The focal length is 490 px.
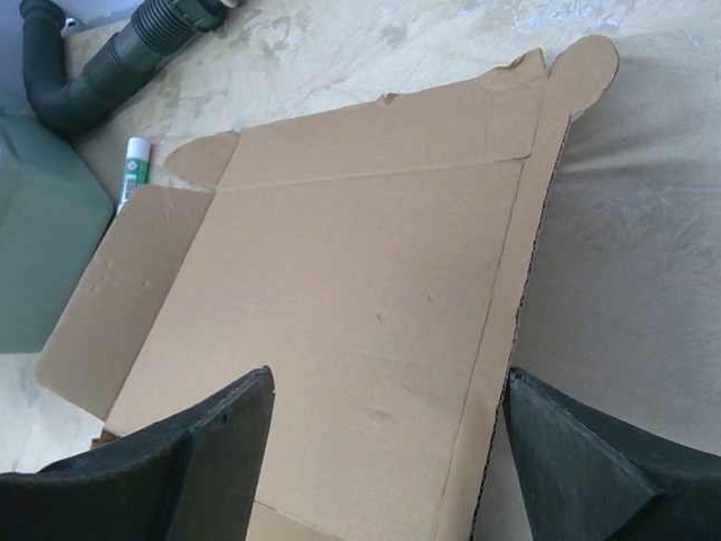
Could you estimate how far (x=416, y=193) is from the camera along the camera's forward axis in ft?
0.854

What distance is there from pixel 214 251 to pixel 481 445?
9.17 inches

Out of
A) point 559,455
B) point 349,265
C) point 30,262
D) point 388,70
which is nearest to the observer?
point 559,455

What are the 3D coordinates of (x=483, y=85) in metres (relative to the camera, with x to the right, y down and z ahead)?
(0.068, -0.102, 0.267)

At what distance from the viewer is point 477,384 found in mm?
196

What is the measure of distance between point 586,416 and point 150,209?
357 millimetres

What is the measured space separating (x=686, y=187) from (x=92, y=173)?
0.588 metres

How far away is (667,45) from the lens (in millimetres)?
215

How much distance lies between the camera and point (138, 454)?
76 millimetres

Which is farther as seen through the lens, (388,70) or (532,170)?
(388,70)

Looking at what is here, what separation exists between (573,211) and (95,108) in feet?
1.755

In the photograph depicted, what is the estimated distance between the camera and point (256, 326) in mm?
288

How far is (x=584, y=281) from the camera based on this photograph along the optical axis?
0.216 metres

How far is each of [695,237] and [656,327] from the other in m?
0.041

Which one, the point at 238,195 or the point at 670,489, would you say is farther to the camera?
the point at 238,195

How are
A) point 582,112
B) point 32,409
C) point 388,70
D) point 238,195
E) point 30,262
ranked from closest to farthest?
point 582,112 < point 388,70 < point 238,195 < point 30,262 < point 32,409

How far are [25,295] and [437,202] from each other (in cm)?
43.9

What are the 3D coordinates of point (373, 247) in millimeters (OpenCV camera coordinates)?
(7, -12, 262)

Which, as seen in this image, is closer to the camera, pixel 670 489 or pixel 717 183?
pixel 670 489

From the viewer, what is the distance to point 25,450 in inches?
21.11

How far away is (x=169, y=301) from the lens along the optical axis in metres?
0.352

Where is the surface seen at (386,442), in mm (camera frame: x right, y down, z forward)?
(11, 73, 207)

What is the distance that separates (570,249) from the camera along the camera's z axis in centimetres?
22.3
